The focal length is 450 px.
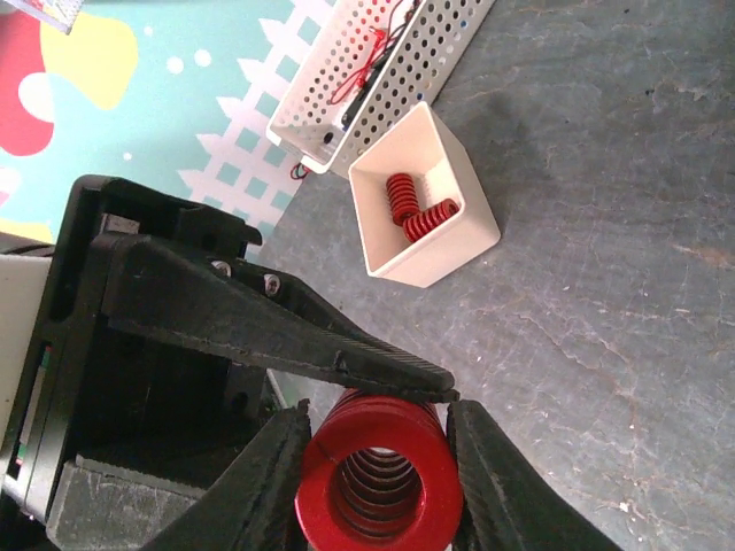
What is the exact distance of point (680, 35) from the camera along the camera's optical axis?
0.33 meters

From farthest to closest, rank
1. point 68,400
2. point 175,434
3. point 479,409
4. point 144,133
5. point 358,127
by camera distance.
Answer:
point 144,133 → point 358,127 → point 175,434 → point 68,400 → point 479,409

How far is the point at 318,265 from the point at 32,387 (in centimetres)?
47.6

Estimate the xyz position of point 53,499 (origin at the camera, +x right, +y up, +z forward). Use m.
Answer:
(-0.073, -0.053, 0.104)

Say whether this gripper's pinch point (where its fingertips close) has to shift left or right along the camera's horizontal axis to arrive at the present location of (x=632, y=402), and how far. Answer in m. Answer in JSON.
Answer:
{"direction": "right", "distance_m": 0.172}

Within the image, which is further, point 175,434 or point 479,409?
point 175,434

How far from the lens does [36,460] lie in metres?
0.11

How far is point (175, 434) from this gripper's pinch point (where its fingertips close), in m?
0.06

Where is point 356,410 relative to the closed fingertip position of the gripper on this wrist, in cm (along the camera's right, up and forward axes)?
(-0.2, 0.8, -1.4)

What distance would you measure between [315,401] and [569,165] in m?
0.36

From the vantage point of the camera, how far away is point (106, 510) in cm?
10.0

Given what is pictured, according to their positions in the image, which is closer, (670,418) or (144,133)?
(670,418)

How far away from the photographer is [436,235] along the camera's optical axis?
36.1 cm

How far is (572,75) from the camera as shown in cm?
39.3

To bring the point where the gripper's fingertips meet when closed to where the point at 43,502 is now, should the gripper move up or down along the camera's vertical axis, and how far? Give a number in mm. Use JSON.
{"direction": "down", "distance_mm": 21}

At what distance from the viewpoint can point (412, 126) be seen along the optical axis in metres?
0.43

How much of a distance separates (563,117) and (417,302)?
212 mm

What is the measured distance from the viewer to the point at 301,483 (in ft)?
0.27

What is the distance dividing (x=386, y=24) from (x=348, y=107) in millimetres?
145

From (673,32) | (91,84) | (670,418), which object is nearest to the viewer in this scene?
(670,418)

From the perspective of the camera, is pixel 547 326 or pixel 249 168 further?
pixel 249 168

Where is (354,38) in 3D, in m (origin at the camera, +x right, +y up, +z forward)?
(-0.014, 0.335, 0.633)

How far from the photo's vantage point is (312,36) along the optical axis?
2.128ft

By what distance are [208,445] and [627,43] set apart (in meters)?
0.43

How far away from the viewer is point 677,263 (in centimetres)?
29.1

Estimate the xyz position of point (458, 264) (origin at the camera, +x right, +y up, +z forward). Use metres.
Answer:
(0.087, 0.008, 0.411)

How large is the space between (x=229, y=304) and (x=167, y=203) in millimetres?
52
